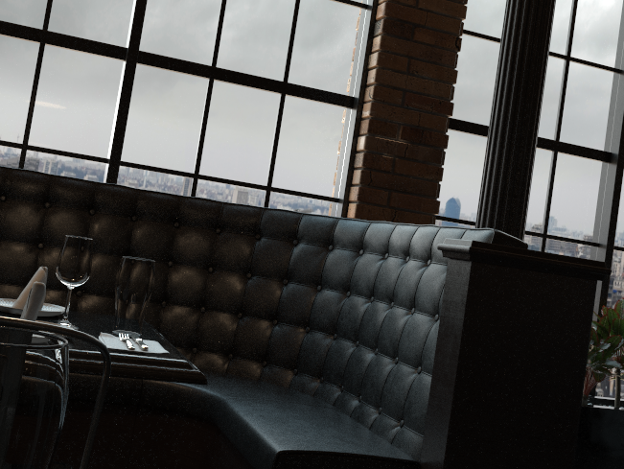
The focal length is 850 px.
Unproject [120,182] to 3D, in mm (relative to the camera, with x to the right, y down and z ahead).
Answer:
(-948, -257, 4211)

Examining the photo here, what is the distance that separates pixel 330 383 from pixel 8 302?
125 cm

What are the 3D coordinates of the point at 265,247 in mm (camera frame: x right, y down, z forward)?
(-202, 57, 3664)

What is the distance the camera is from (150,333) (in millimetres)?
2447

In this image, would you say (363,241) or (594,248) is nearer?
(363,241)

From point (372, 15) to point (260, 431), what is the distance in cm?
268

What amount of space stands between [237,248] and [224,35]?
1.28 meters

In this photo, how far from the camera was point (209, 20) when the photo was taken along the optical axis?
14.2ft

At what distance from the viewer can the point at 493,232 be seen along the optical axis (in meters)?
2.60

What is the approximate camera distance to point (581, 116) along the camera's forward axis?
507 cm

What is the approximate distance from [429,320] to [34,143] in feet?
7.47

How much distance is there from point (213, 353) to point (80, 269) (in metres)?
1.40

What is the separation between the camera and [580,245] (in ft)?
16.7

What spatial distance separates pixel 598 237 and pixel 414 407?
2934mm

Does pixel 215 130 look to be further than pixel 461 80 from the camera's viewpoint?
No

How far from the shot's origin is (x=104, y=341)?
2.12 m

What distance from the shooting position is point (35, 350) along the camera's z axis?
649 millimetres

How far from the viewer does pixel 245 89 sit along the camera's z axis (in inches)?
173

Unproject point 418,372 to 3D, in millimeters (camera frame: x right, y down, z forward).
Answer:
(337, 437, 2716)

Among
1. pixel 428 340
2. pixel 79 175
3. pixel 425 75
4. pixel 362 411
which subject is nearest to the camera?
pixel 428 340

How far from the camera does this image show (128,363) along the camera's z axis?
1977mm

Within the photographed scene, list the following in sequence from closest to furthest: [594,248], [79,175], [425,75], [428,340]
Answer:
[428,340] < [79,175] < [425,75] < [594,248]

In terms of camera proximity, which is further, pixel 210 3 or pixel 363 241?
pixel 210 3
